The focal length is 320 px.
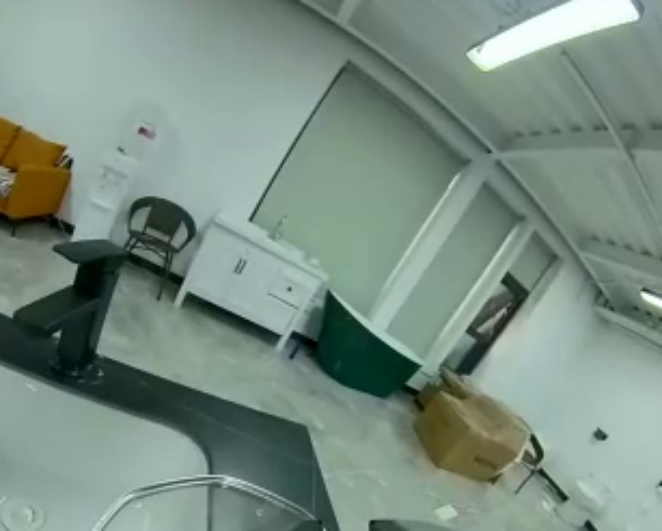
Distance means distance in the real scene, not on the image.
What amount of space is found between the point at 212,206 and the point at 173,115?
872 millimetres

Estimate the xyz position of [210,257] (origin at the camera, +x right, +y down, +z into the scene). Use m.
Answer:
(-0.948, -0.084, 2.559)

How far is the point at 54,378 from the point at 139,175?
114.89 inches

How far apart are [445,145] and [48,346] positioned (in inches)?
147.12

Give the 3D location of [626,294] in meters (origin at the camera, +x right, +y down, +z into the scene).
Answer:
(4.180, 0.138, 3.680)

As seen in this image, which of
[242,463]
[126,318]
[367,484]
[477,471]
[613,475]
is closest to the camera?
[242,463]

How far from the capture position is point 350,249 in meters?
3.433

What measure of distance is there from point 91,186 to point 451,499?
3.741 meters

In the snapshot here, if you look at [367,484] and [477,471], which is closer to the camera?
[367,484]

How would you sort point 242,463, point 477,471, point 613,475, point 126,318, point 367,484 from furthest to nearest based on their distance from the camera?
point 613,475 → point 477,471 → point 126,318 → point 367,484 → point 242,463

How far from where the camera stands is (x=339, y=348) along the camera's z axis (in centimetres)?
288.9

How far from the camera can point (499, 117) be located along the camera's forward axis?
9.898ft

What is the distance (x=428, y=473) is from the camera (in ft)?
6.856

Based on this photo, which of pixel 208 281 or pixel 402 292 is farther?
pixel 402 292

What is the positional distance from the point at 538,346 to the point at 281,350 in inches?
138.45

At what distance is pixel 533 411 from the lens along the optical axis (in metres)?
4.115

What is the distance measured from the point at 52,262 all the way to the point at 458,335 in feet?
13.273

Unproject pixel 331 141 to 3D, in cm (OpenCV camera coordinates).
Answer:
(-0.6, -119.2, 319.5)

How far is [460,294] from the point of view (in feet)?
12.223

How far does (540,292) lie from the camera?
3.853 metres

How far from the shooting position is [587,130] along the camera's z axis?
226.1 centimetres

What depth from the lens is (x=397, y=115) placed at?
328.9cm

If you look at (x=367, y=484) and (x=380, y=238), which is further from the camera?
(x=380, y=238)
